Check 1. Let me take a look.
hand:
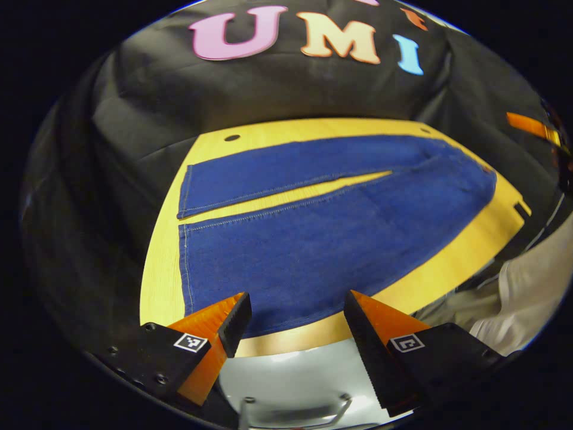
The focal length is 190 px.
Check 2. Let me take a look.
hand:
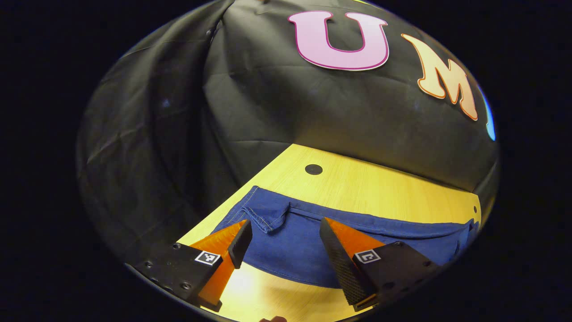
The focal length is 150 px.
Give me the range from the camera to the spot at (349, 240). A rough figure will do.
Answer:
Close to 9 centimetres.
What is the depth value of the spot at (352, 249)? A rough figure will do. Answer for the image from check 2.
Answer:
Its depth is about 8 centimetres.
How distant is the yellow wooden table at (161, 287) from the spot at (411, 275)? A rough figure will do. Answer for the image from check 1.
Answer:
About 26 centimetres.
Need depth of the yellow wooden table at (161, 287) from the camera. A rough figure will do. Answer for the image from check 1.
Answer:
It's 16 centimetres away.
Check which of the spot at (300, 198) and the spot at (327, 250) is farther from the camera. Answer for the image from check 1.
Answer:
The spot at (300, 198) lies farther out.
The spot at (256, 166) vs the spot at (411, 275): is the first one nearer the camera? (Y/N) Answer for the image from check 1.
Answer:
N
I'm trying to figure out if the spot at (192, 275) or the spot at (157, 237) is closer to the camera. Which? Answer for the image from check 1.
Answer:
the spot at (192, 275)
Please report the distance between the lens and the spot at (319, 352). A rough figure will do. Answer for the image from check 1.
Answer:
Its depth is about 11 centimetres.
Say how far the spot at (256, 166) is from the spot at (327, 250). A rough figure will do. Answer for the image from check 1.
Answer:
I'd say 20 centimetres.
